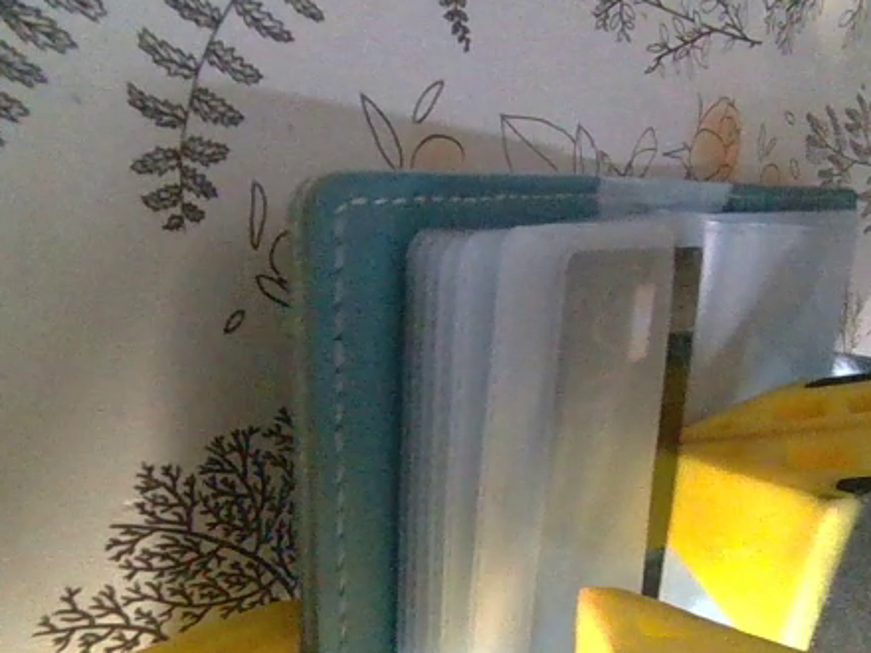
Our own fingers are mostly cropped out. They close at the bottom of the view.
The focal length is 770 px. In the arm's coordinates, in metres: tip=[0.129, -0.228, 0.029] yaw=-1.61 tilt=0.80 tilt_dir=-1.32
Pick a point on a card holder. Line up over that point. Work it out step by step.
Card holder: pixel (327, 467)
Going straight down, the gripper lands at: (451, 631)
Offset right in the image ≈ -0.014 m
Offset up in the image ≈ 0.025 m
Image right, in the arm's axes = (cos(yaw), sin(yaw)) = (cos(-1.61), sin(-1.61)) = (-0.039, -0.999)
Image up, in the arm's axes = (-sin(yaw), cos(yaw)) = (0.999, -0.039)
Move = offset right × image right + offset up × image up = -0.014 × (-0.039, -0.999) + 0.025 × (0.999, -0.039) = (0.026, 0.013) m
Target = tip + move = (0.129, -0.228) + (0.026, 0.013) = (0.155, -0.215) m
Distance to move = √(0.026² + 0.013²) = 0.029 m
Lined up before the move (within 0.02 m)? 0.029 ≥ 0.02, so no
